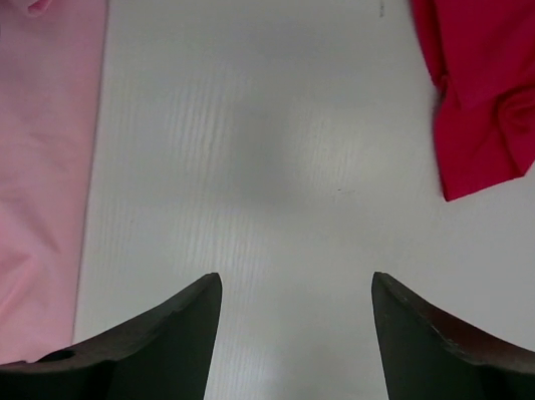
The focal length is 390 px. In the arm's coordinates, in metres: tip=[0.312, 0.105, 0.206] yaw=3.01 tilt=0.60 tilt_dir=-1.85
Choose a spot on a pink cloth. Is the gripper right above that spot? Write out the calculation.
Pink cloth: pixel (39, 77)
Going straight down, the gripper lands at: (274, 192)
Gap right in the picture ≈ -0.170 m
Gap up in the picture ≈ 0.090 m
Picture right, in the arm's axes = (cos(yaw), sin(yaw)) = (cos(3.01), sin(3.01)) = (-0.991, 0.131)
Picture up, in the arm's axes = (-sin(yaw), cos(yaw)) = (-0.131, -0.991)
Move = gap right × picture right + gap up × picture up = -0.170 × (-0.991, 0.131) + 0.090 × (-0.131, -0.991) = (0.157, -0.111) m
New position = tip + move = (0.312, 0.105) + (0.157, -0.111) = (0.469, -0.006) m
Distance to move = √(0.157² + (-0.111)²) = 0.192 m
Lined up (within 0.02 m)? 0.192 ≥ 0.02, so no
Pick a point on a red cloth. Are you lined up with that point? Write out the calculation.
Red cloth: pixel (523, 62)
Going straight down, the gripper lands at: (274, 192)
Gap right in the picture ≈ 0.184 m
Gap up in the picture ≈ 0.101 m
Picture right, in the arm's axes = (cos(yaw), sin(yaw)) = (cos(3.01), sin(3.01)) = (-0.991, 0.131)
Picture up, in the arm's axes = (-sin(yaw), cos(yaw)) = (-0.131, -0.991)
Move = gap right × picture right + gap up × picture up = 0.184 × (-0.991, 0.131) + 0.101 × (-0.131, -0.991) = (-0.196, -0.076) m
New position = tip + move = (0.312, 0.105) + (-0.196, -0.076) = (0.116, 0.029) m
Distance to move = √((-0.196)² + (-0.076)²) = 0.210 m
Lined up (within 0.02 m)? 0.210 ≥ 0.02, so no
